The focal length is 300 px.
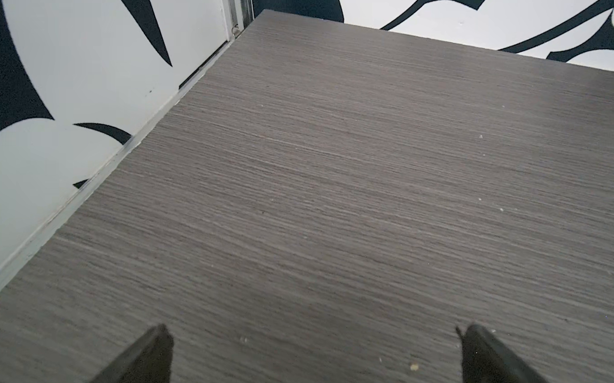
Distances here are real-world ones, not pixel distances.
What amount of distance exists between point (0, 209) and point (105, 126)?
10.2 centimetres

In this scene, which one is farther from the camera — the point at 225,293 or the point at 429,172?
the point at 429,172

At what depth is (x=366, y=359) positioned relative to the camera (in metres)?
0.159

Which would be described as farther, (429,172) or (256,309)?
(429,172)

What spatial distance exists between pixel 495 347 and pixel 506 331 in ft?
0.352

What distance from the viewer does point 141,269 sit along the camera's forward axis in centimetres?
18.9

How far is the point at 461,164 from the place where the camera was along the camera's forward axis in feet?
0.789

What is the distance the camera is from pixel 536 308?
0.174 metres

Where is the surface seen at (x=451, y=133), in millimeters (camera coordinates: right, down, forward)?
(129, -49, 262)

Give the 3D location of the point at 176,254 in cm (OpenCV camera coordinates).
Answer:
(-8.2, 3.6, 19.4)

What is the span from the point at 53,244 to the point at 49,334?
5.6 cm

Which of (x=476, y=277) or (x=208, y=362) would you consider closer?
(x=208, y=362)

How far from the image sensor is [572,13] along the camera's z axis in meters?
0.331

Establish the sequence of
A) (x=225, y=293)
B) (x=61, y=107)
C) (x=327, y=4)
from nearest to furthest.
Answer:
1. (x=225, y=293)
2. (x=61, y=107)
3. (x=327, y=4)

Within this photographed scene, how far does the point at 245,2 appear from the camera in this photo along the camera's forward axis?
1.410 feet

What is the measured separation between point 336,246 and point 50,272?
0.574 feet

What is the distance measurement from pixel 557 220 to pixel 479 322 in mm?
102

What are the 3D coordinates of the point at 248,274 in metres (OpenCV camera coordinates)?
(-0.035, 0.047, 0.186)

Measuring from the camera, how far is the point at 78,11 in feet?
0.813

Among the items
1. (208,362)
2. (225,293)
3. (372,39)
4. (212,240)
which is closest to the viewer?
(208,362)

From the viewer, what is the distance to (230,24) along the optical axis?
438 millimetres

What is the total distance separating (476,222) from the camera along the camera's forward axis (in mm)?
207

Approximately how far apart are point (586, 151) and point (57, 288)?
40.0cm
